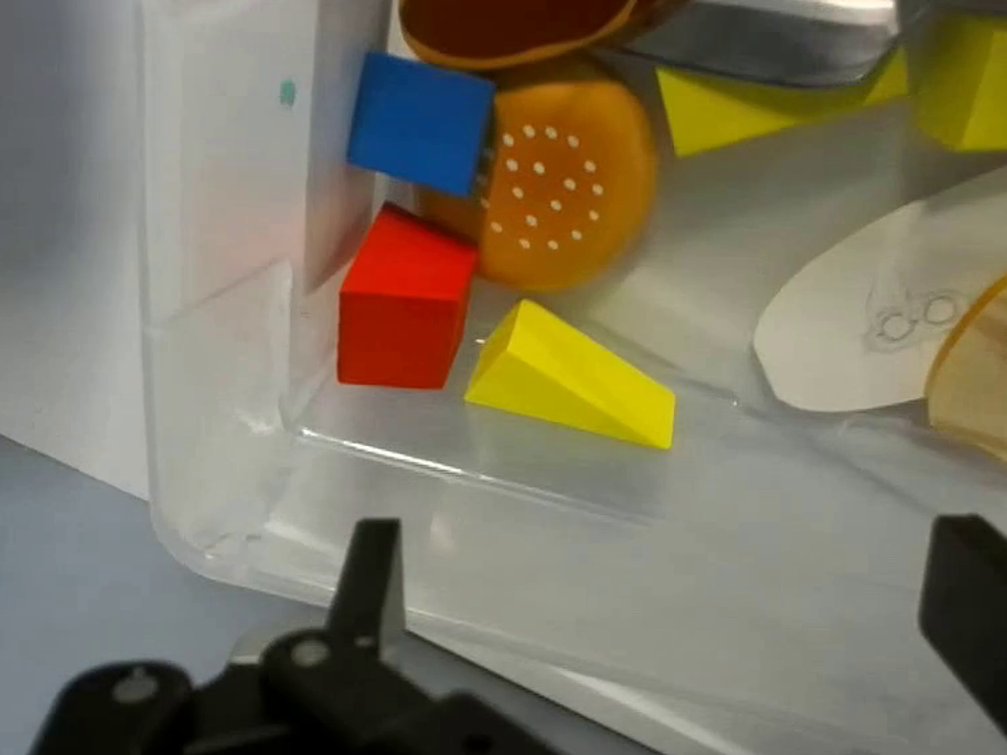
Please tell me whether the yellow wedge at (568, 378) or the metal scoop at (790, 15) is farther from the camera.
I'd go with the yellow wedge.
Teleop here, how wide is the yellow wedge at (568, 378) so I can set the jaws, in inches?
Maybe 1.2 inches.
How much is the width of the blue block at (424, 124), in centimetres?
Approximately 3.7 centimetres.
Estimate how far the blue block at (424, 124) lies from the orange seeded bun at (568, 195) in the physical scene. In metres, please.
Close to 0.045 metres.
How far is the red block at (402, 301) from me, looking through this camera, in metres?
Somewhere near 0.271 metres.
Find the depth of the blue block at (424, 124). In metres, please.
The camera is 0.256 metres from the blue block at (424, 124).
